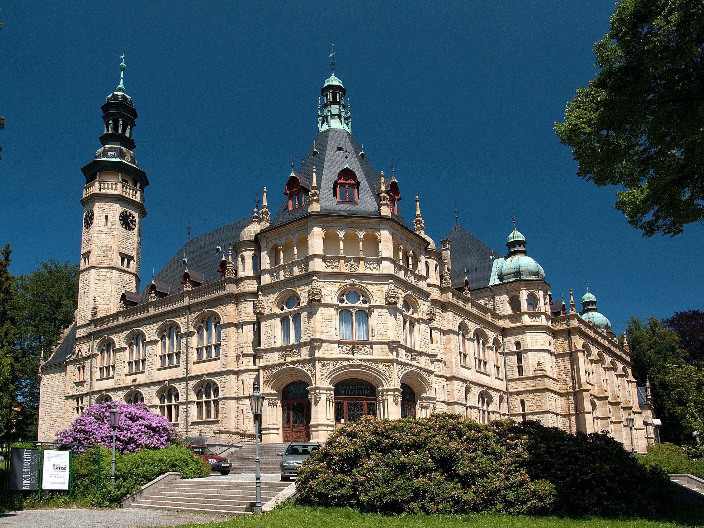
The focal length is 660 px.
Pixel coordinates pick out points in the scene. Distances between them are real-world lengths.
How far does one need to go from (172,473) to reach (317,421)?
9720 mm

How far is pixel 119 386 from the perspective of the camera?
146 feet

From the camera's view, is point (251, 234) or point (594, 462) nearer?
point (594, 462)

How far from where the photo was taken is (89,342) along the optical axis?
4776 centimetres

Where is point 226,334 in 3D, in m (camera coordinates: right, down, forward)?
(-7.34, 4.11, 38.52)

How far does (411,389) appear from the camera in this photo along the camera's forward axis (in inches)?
1469

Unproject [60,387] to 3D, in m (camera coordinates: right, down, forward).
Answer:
(-22.51, 9.53, 50.65)

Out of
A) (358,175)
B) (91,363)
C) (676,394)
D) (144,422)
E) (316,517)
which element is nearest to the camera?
(316,517)

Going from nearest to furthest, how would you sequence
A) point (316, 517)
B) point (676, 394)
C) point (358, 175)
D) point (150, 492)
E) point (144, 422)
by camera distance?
1. point (316, 517)
2. point (150, 492)
3. point (144, 422)
4. point (358, 175)
5. point (676, 394)

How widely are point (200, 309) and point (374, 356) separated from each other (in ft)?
40.6

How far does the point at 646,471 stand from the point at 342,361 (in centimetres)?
1766

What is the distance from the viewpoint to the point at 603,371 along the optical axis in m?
56.3

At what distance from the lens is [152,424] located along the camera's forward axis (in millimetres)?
28824

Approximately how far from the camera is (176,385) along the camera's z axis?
40.7 meters

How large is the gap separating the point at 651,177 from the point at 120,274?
41.0 meters

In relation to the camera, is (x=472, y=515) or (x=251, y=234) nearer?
(x=472, y=515)

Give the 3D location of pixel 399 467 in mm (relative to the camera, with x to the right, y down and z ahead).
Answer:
(1356, 5775, 18680)

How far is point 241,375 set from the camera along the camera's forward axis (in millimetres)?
37183

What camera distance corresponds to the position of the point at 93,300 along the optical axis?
4823cm

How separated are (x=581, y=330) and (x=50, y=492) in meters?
39.7

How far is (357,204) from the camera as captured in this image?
3778cm

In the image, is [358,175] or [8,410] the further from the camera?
[8,410]

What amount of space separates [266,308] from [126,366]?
13773mm
